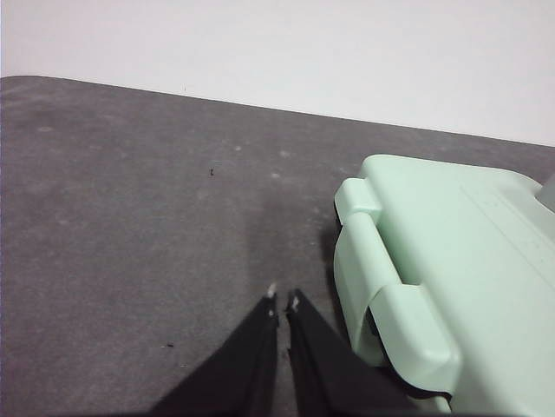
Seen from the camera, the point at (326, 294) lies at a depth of 31.4 centimeters.
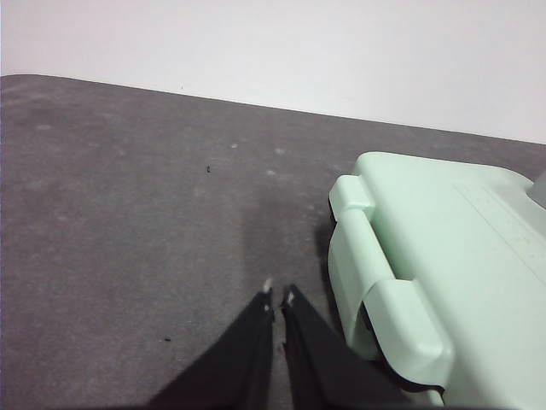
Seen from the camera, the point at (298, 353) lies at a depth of 8.9 centimeters.
